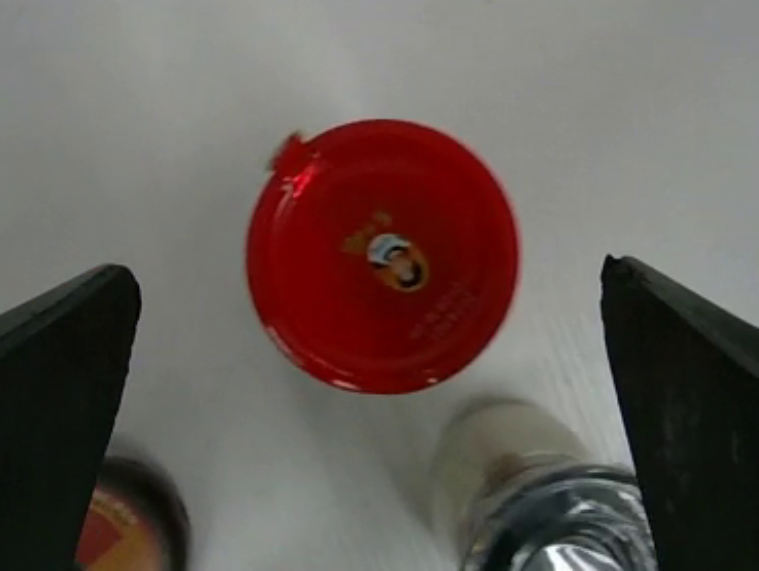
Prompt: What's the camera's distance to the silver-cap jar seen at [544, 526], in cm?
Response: ~18.7 cm

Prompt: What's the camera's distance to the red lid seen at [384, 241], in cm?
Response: ~19.0 cm

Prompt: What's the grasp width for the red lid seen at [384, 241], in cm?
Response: ~6.2 cm

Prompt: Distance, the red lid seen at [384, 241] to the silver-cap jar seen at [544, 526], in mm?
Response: ~76 mm

